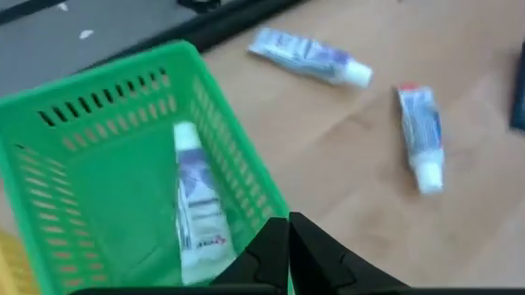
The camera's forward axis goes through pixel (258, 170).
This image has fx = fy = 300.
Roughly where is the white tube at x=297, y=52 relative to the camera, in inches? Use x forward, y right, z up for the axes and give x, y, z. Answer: (9.6, 1.3, 3.8)
